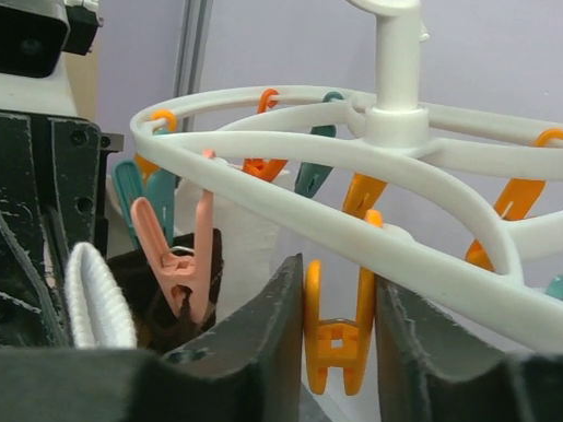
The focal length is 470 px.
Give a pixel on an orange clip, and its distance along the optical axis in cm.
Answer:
[336,347], 12.8 cm

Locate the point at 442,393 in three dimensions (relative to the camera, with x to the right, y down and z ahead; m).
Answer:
(0.016, 0.018, 0.046)

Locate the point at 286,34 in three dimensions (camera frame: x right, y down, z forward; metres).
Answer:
(0.009, -0.227, 0.611)

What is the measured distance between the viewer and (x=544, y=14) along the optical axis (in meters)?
0.357

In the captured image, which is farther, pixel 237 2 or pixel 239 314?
pixel 237 2

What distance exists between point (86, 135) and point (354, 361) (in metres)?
0.174

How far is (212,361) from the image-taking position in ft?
0.238

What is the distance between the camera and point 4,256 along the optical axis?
0.222 m

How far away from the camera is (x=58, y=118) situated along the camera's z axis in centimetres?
23.4

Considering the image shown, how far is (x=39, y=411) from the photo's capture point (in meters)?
0.034

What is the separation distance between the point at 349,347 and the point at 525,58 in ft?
1.155

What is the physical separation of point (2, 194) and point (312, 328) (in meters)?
0.156

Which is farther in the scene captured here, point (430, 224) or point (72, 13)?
point (430, 224)

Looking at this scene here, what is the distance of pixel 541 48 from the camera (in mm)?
363

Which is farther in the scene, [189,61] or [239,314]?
[189,61]

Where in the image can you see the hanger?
(453, 155)

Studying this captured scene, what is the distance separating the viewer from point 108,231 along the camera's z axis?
258 millimetres

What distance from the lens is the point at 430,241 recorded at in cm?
48.4

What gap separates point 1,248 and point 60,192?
1.31 inches
